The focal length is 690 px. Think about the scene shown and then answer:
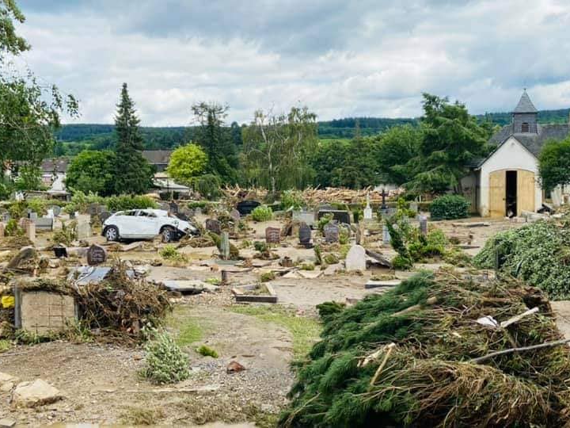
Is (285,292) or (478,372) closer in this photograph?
(478,372)

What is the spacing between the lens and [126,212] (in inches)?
1100

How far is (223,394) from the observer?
26.9ft

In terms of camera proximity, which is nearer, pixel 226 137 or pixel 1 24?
pixel 1 24

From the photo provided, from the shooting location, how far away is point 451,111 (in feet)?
139

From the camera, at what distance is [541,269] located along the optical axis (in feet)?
51.8

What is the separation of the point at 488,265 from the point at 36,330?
11.8 meters

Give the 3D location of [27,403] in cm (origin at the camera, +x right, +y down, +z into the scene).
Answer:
(-283, 208, 764)

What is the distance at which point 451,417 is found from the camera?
5698 mm

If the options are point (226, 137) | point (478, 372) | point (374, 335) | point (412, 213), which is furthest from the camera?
point (226, 137)

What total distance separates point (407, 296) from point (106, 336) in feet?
15.8

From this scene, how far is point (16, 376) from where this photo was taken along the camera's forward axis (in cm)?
873

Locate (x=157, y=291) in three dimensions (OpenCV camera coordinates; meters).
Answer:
(-2.22, 1.34, 12.05)

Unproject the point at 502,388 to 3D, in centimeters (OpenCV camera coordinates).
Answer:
(183, 147, 580)

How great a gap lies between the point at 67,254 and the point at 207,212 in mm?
20644

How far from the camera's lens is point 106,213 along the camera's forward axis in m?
33.8

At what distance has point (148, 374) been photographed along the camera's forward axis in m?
8.80

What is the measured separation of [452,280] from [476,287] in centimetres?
27

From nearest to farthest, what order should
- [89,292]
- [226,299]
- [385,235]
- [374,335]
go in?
[374,335], [89,292], [226,299], [385,235]

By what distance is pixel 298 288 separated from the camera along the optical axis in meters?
16.2

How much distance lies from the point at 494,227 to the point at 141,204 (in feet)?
67.1

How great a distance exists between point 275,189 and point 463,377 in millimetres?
50650

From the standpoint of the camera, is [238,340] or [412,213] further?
[412,213]
